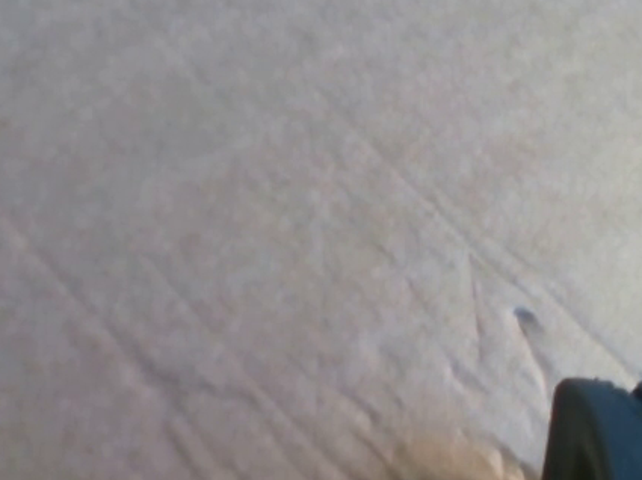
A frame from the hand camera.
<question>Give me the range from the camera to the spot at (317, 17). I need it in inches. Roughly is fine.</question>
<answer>Approximately 5 in</answer>
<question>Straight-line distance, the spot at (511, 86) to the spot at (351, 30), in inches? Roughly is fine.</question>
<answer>Approximately 1 in</answer>
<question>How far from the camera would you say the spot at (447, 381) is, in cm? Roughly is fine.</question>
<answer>Approximately 9 cm</answer>
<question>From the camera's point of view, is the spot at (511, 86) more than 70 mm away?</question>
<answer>Yes</answer>
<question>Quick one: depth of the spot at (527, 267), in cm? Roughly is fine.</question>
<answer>Approximately 11 cm</answer>
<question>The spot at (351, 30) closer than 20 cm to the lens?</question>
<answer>Yes</answer>
